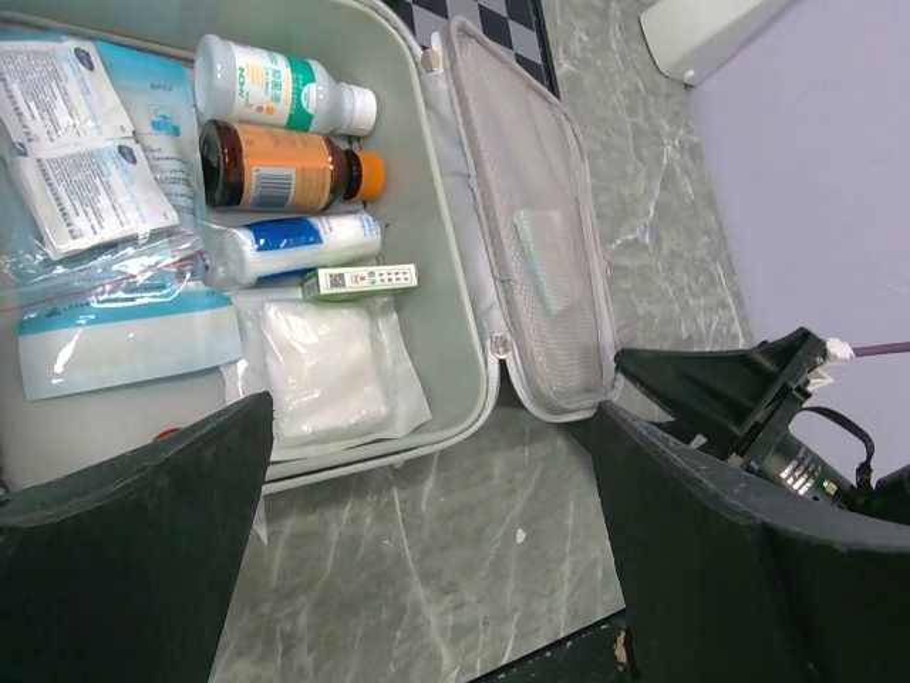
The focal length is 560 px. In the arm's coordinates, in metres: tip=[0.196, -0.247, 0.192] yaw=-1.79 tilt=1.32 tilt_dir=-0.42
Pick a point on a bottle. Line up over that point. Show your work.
Bottle: at (245, 84)
Spot straight below the gripper: (224, 477)
Error right in the picture ≈ -0.037 m (measured in the arm's xy plane; from this camera angle, the point appears right of the landing spot)
Error up in the picture ≈ 0.193 m
Picture right, in the arm's axes = (cos(yaw), sin(yaw)) = (cos(-1.79), sin(-1.79)) = (-0.217, -0.976)
Picture up, in the arm's axes = (-sin(yaw), cos(yaw)) = (0.976, -0.217)
Move = error right · picture right + error up · picture up = -0.037 · (-0.217, -0.976) + 0.193 · (0.976, -0.217) = (0.196, -0.006) m
Goal = tip + move = (0.196, -0.247) + (0.196, -0.006) = (0.392, -0.253) m
Length of the move = √(0.196² + (-0.006)²) = 0.196 m
Lined up to begin with (within 0.02 m)? 0.196 ≥ 0.02, so no
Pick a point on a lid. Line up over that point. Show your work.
Lid: at (371, 162)
Spot straight below the gripper: (224, 477)
Error right in the picture ≈ 0.042 m
Error up in the picture ≈ 0.184 m
Picture right, in the arm's axes = (cos(yaw), sin(yaw)) = (cos(-1.79), sin(-1.79)) = (-0.217, -0.976)
Picture up, in the arm's axes = (-sin(yaw), cos(yaw)) = (0.976, -0.217)
Move = error right · picture right + error up · picture up = 0.042 · (-0.217, -0.976) + 0.184 · (0.976, -0.217) = (0.170, -0.081) m
Goal = tip + move = (0.196, -0.247) + (0.170, -0.081) = (0.366, -0.328) m
Length of the move = √(0.170² + (-0.081)²) = 0.188 m
Lined up to begin with (within 0.02 m)? 0.188 ≥ 0.02, so no
